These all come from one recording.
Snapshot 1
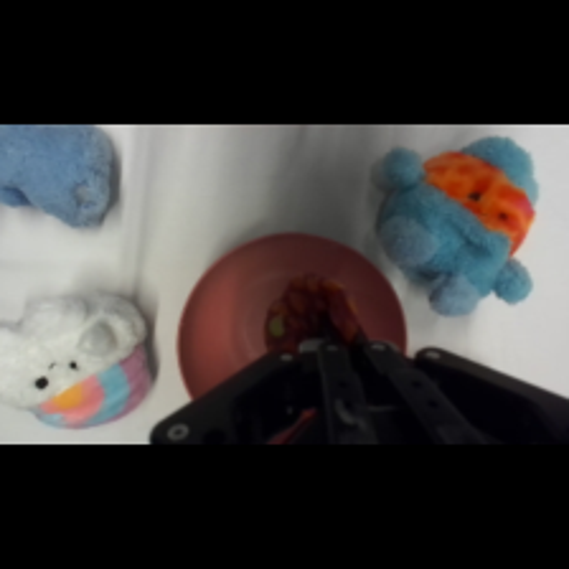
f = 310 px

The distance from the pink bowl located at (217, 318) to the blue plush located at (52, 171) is 160 millimetres.
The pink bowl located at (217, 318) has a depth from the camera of 266 millimetres.
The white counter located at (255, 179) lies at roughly 277 millimetres from the camera.
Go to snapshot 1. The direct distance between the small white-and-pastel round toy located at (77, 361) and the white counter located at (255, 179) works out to 209 millimetres.
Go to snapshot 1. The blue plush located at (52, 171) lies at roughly 217 millimetres from the camera.
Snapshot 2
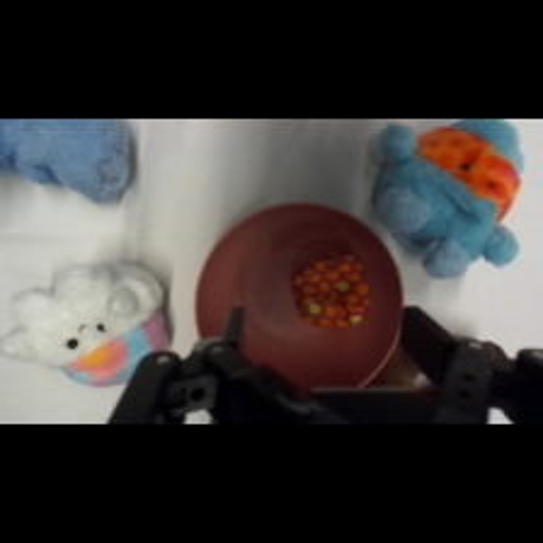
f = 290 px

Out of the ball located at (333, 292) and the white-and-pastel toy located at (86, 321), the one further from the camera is the ball.
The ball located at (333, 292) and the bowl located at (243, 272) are 91 millimetres apart.
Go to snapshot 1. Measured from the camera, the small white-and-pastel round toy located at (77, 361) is 237 millimetres away.
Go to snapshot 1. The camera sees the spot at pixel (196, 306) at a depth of 238 millimetres.
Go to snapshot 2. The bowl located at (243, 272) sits 289 millimetres from the camera.
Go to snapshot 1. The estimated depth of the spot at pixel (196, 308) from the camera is 239 millimetres.
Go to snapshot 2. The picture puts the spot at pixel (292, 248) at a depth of 293 millimetres.
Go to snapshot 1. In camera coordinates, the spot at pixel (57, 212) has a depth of 233 millimetres.
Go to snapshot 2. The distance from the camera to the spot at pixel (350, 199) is 297 millimetres.
